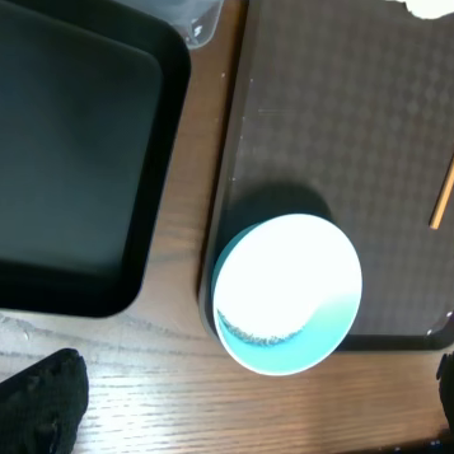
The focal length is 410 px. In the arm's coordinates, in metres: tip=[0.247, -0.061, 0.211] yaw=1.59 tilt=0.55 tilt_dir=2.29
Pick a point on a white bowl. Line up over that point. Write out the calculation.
White bowl: pixel (286, 277)
Spot straight below the gripper: (131, 241)
Offset right in the picture ~ 0.118 m
Offset up in the picture ~ -0.035 m
Picture right, in the arm's axes = (cos(yaw), sin(yaw)) = (cos(1.59), sin(1.59)) = (-0.019, 1.000)
Picture up, in the arm's axes = (-sin(yaw), cos(yaw)) = (-1.000, -0.019)
Move = offset right * picture right + offset up * picture up = 0.118 * (-0.019, 1.000) + (-0.035) * (-1.000, -0.019) = (0.033, 0.119) m
Goal = tip + move = (0.247, -0.061) + (0.033, 0.119) = (0.280, 0.058) m
Length of the move = sqrt(0.033**2 + 0.119**2) = 0.123 m
Lined up to begin with (within 0.02 m)? 0.123 >= 0.02, so no
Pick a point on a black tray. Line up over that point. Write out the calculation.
Black tray: pixel (359, 74)
Spot straight below the gripper: (131, 241)
Offset right in the picture ~ 0.189 m
Offset up in the picture ~ 0.132 m
Picture right, in the arm's axes = (cos(yaw), sin(yaw)) = (cos(1.59), sin(1.59)) = (-0.019, 1.000)
Picture up, in the arm's axes = (-sin(yaw), cos(yaw)) = (-1.000, -0.019)
Move = offset right * picture right + offset up * picture up = 0.189 * (-0.019, 1.000) + 0.132 * (-1.000, -0.019) = (-0.136, 0.186) m
Goal = tip + move = (0.247, -0.061) + (-0.136, 0.186) = (0.111, 0.125) m
Length of the move = sqrt((-0.136)**2 + 0.186**2) = 0.230 m
Lined up to begin with (within 0.02 m)? 0.230 >= 0.02, so no
